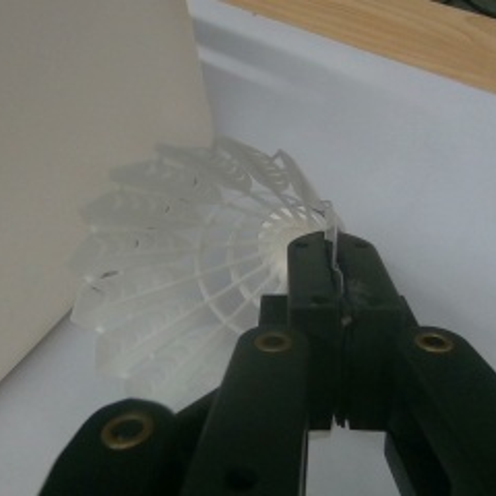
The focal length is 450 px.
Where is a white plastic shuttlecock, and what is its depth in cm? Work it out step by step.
Pixel: (201, 215)
Opposite edges: (98, 367), (259, 153)
Size in pixels = √((259 − 98)² + (367 − 153)²) = 268 px
Real size ≈ 9.5 cm
Distance = focal length × real size / size in pixels = 450 × 9.5 / 268 = 16.0 cm
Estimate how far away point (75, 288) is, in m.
0.182
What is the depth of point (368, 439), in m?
0.166
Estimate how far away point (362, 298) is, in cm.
8.2
